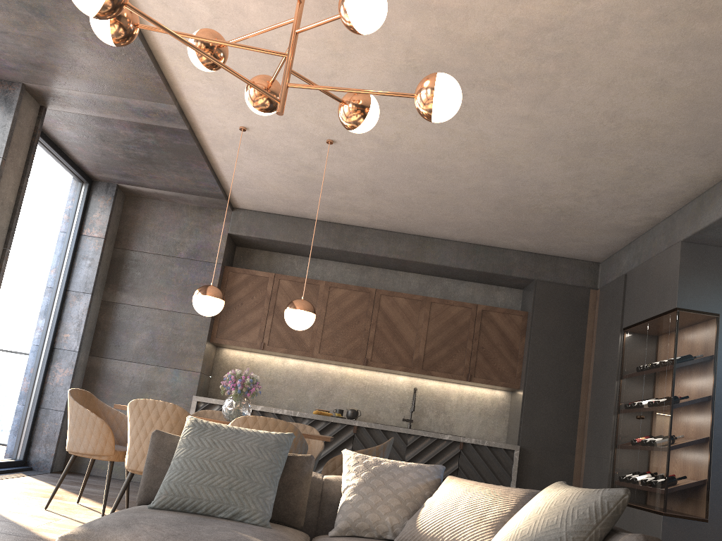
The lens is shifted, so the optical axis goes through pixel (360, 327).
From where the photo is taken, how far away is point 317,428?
6.40 metres

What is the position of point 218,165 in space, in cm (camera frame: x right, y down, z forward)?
(-132, -150, 578)

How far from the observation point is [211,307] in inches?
182

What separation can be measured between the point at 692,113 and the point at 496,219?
7.67ft

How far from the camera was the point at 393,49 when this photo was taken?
3663mm

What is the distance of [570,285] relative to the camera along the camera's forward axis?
6778mm

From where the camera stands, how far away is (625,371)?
5806mm

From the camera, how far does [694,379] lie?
490cm

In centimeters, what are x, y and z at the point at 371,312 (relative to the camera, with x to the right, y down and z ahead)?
(12, -17, 683)

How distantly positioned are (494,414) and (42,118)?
526cm

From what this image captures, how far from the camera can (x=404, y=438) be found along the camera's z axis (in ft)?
21.0

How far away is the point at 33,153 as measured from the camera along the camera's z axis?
4943 mm

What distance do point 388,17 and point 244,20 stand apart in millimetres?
860

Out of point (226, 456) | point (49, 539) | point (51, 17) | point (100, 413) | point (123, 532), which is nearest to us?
point (123, 532)

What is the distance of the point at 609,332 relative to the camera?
20.5 feet

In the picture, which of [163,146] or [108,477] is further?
[163,146]

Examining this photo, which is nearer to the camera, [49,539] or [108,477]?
[49,539]

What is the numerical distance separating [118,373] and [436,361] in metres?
3.37

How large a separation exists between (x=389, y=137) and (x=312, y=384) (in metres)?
3.20

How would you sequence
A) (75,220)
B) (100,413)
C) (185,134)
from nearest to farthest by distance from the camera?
(100,413) → (185,134) → (75,220)

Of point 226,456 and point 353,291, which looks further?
point 353,291

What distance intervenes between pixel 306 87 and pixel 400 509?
186cm

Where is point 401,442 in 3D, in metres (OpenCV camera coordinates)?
(0.42, 1.17, 6.38)
